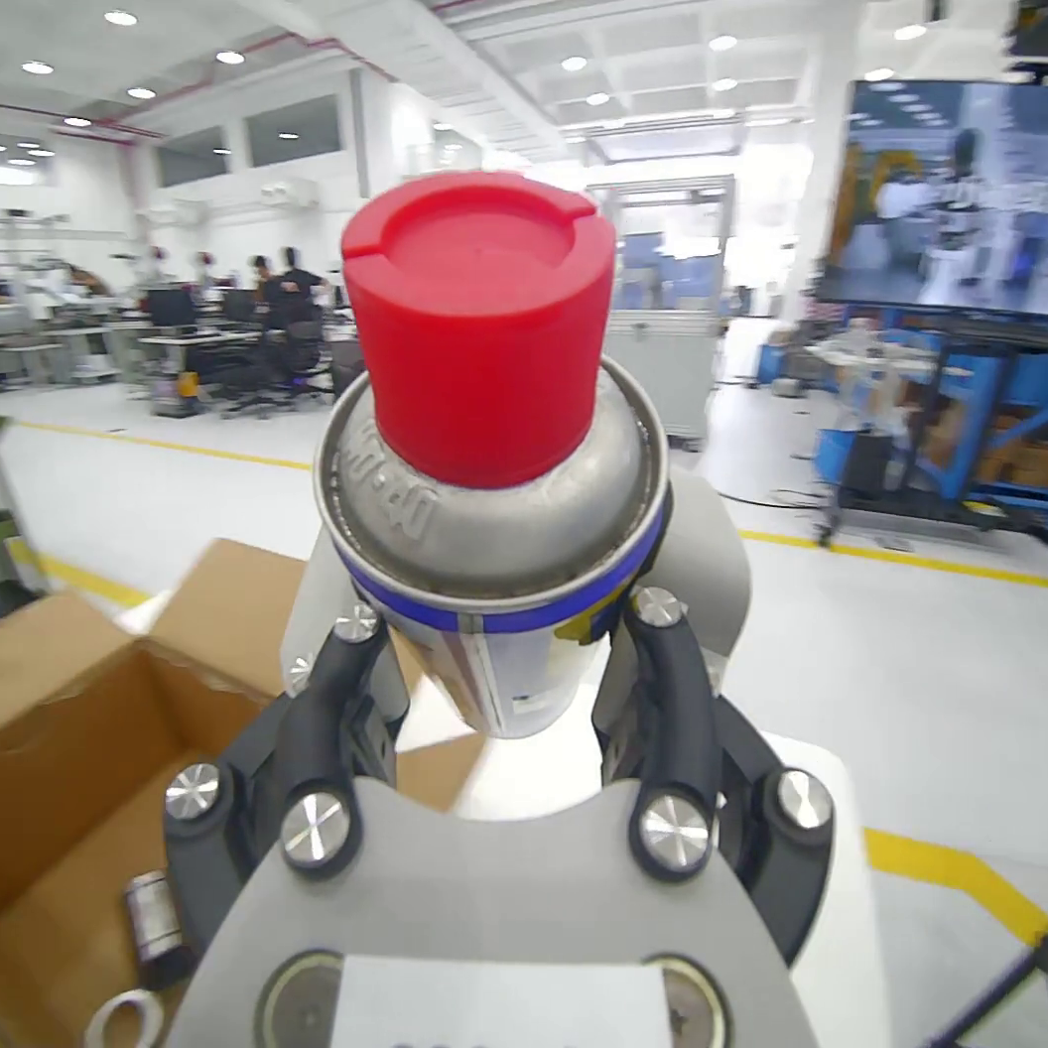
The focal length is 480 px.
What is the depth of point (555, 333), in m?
0.053
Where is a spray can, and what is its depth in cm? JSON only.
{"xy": [491, 557], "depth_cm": 7.1}
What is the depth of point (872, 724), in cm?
123.5
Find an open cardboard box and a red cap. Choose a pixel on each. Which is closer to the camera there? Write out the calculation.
Open cardboard box: pixel (26, 735), depth ≈ 36.4 cm
Red cap: pixel (480, 337), depth ≈ 5.1 cm
Comparison: 5.1 < 36.4
Answer: red cap
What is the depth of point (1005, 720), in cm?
120.3
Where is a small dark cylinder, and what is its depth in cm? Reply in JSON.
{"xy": [151, 907], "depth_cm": 32.7}
